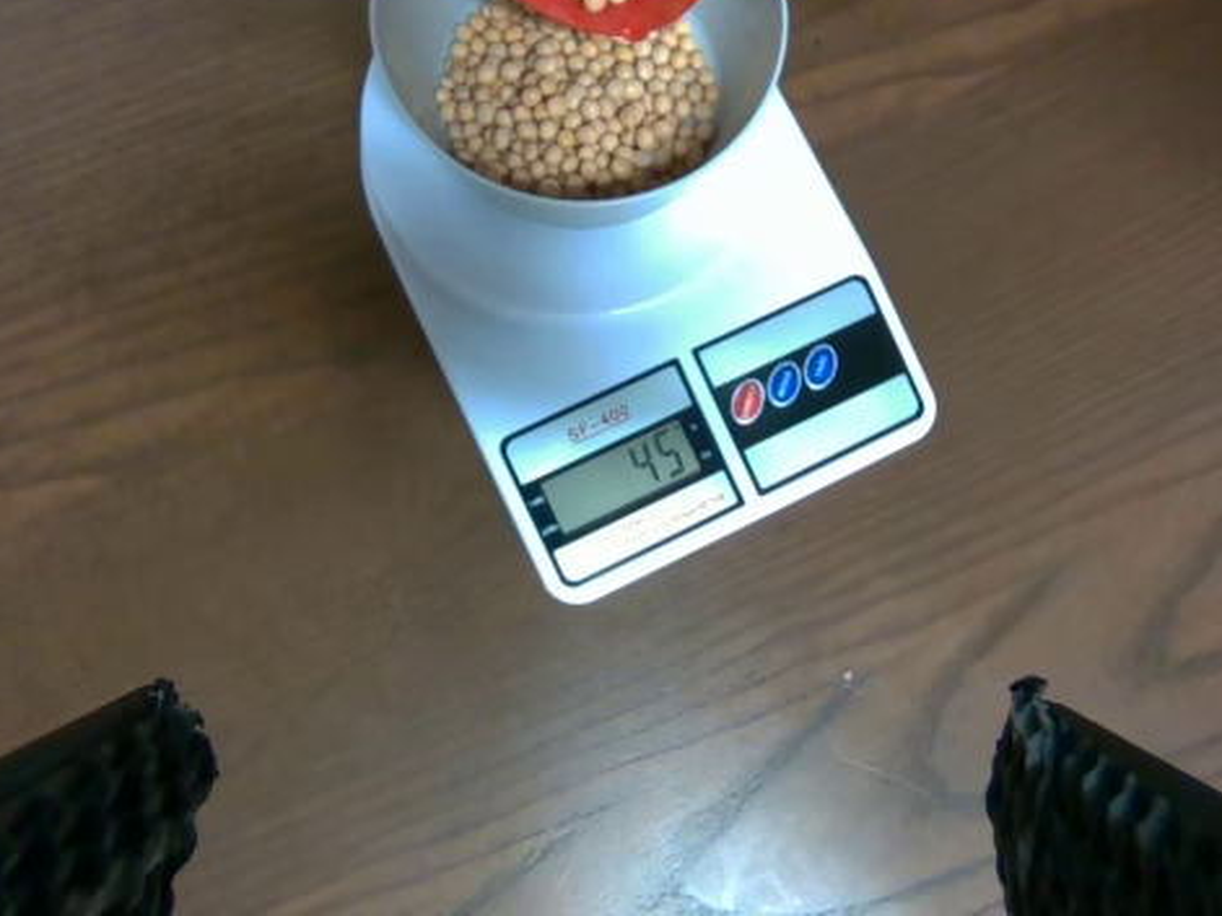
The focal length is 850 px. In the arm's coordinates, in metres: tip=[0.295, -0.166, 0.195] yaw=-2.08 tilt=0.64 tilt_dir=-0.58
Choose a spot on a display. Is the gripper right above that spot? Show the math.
Display: at (647, 463)
Spot straight below the gripper: (572, 652)
Gap right in the image ~ 0.025 m
Gap up in the image ~ 0.064 m
Image right, in the arm's axes = (cos(yaw), sin(yaw)) = (cos(-2.08), sin(-2.08)) = (-0.487, -0.873)
Image up, in the arm's axes = (-sin(yaw), cos(yaw)) = (0.873, -0.487)
Move = gap right * image right + gap up * image up = 0.025 * (-0.487, -0.873) + 0.064 * (0.873, -0.487) = (0.044, -0.053) m
Target = tip + move = (0.295, -0.166) + (0.044, -0.053) = (0.339, -0.219) m
Distance to move = sqrt(0.044**2 + (-0.053)**2) = 0.069 m
Lined up (within 0.02 m)? 0.069 >= 0.02, so no
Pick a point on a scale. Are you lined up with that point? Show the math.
Scale: at (678, 356)
Spot straight below the gripper: (572, 652)
Gap right in the image ~ 0.034 m
Gap up in the image ~ 0.101 m
Image right, in the arm's axes = (cos(yaw), sin(yaw)) = (cos(-2.08), sin(-2.08)) = (-0.487, -0.873)
Image up, in the arm's axes = (-sin(yaw), cos(yaw)) = (0.873, -0.487)
Move = gap right * image right + gap up * image up = 0.034 * (-0.487, -0.873) + 0.101 * (0.873, -0.487) = (0.072, -0.079) m
Target = tip + move = (0.295, -0.166) + (0.072, -0.079) = (0.367, -0.245) m
Distance to move = sqrt(0.072**2 + (-0.079)**2) = 0.107 m
Lined up (within 0.02 m)? 0.107 >= 0.02, so no
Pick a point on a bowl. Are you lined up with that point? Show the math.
Bowl: at (751, 37)
Spot straight below the gripper: (572, 652)
Gap right in the image ~ 0.051 m
Gap up in the image ~ 0.189 m
Image right, in the arm's axes = (cos(yaw), sin(yaw)) = (cos(-2.08), sin(-2.08)) = (-0.487, -0.873)
Image up, in the arm's axes = (-sin(yaw), cos(yaw)) = (0.873, -0.487)
Move = gap right * image right + gap up * image up = 0.051 * (-0.487, -0.873) + 0.189 * (0.873, -0.487) = (0.140, -0.137) m
Target = tip + move = (0.295, -0.166) + (0.140, -0.137) = (0.435, -0.303) m
Distance to move = sqrt(0.140**2 + (-0.137)**2) = 0.196 m
Lined up (within 0.02 m)? 0.196 >= 0.02, so no
